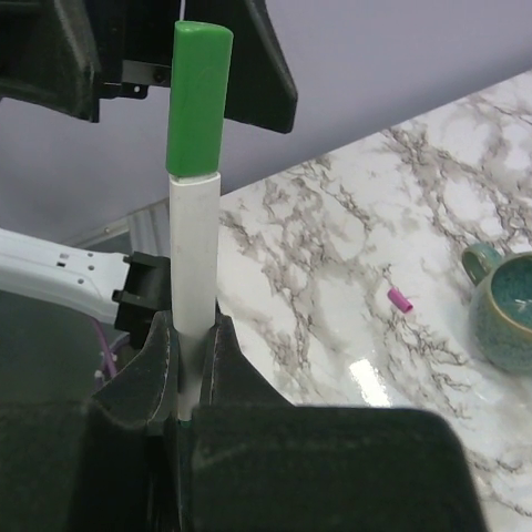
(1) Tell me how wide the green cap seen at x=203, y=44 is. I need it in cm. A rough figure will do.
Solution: 1 cm
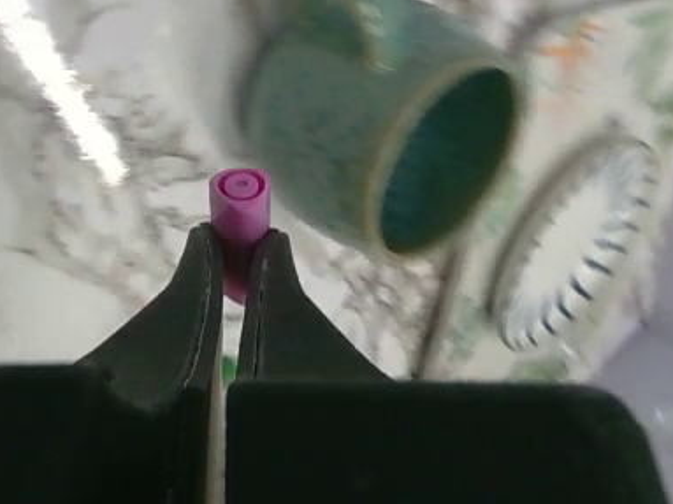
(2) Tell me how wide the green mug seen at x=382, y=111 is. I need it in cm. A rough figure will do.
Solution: 12 cm
